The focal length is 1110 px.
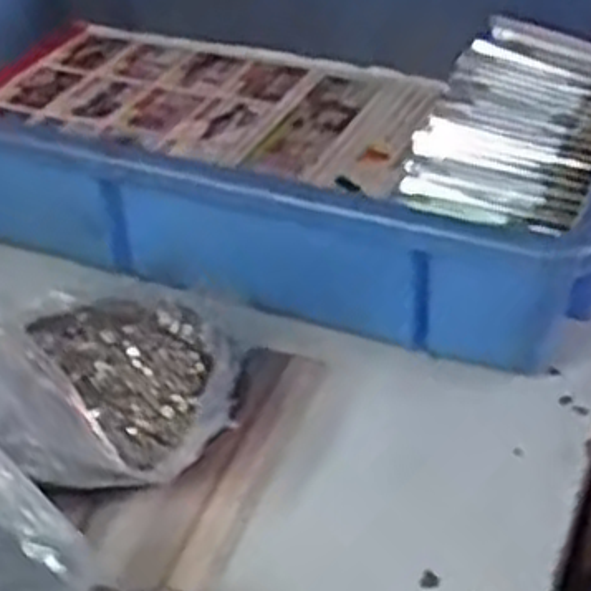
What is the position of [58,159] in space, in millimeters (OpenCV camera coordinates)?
(-107, -61, 503)

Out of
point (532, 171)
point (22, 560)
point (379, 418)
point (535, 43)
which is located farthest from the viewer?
point (535, 43)

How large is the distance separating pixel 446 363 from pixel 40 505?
19.2 centimetres

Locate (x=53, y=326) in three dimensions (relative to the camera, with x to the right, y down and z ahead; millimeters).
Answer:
(-108, 14, 492)

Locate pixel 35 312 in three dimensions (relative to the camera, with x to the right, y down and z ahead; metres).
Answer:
(-0.116, 0.007, 0.495)

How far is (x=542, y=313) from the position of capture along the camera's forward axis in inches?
17.44

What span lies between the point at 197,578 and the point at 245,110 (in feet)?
1.193

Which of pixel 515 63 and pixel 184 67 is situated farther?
pixel 184 67

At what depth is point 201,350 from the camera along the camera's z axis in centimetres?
48.0

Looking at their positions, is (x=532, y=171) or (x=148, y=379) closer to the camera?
(x=148, y=379)

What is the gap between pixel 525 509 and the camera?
16.69 inches

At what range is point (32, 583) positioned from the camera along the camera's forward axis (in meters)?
0.351

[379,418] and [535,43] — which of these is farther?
[535,43]

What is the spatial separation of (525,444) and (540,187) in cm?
15.7

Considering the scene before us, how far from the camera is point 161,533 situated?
41.2cm

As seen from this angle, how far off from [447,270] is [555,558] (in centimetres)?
11.9

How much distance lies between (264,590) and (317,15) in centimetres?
48.6

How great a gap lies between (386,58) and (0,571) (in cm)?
50.8

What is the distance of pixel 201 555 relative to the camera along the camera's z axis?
0.401 m

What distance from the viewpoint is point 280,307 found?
0.507m

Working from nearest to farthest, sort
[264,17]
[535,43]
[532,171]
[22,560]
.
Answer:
[22,560]
[532,171]
[535,43]
[264,17]

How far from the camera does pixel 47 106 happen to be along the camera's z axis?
2.304 ft

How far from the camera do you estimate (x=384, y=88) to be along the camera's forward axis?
701 millimetres
